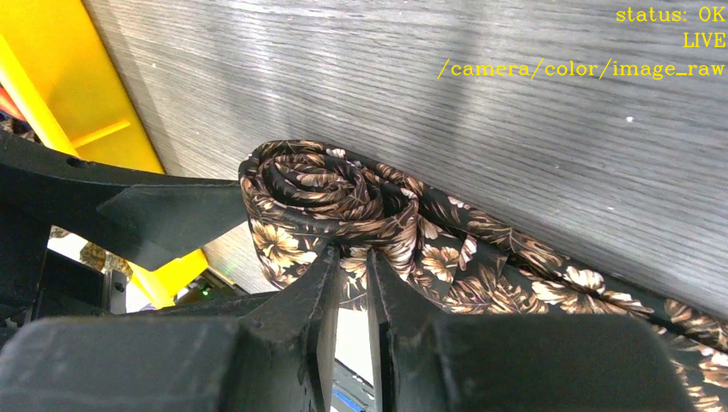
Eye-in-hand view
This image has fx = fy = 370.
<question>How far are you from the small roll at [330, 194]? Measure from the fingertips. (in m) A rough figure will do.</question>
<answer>0.03</answer>
